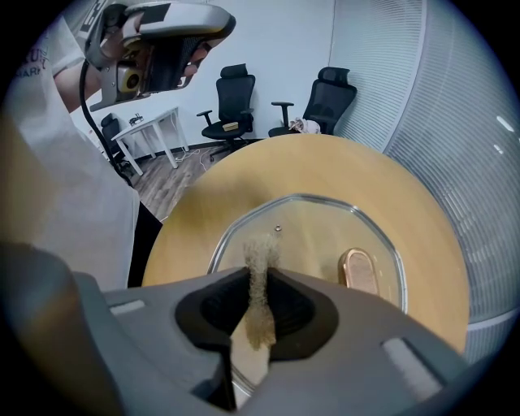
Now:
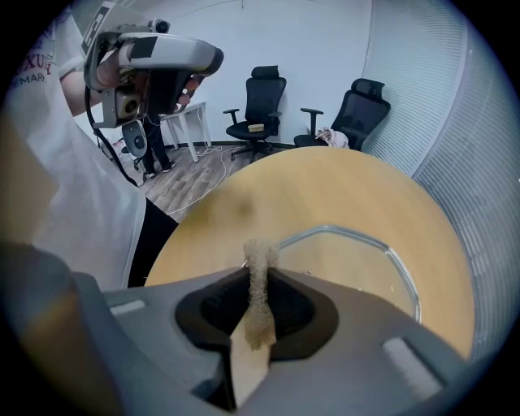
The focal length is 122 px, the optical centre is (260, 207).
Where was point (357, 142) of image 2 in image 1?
[328, 128]
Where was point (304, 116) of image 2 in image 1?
[275, 110]
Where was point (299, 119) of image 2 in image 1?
[271, 114]
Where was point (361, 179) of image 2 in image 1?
[326, 156]
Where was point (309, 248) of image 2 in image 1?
[278, 212]
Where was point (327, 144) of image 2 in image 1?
[300, 133]
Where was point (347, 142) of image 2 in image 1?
[319, 129]
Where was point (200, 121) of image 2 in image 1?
[174, 127]
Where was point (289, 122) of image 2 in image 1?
[262, 117]
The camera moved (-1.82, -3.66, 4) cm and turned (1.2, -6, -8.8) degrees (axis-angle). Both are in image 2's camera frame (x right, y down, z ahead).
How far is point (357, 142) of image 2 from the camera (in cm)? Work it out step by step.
Match in image 1: (328, 128)
Lens distortion: too large to triangulate
Depth by eye ≈ 68.7 cm
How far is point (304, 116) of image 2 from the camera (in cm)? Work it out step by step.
Match in image 1: (275, 110)
Lens distortion: too large to triangulate
Depth by eye ≈ 140.7 cm
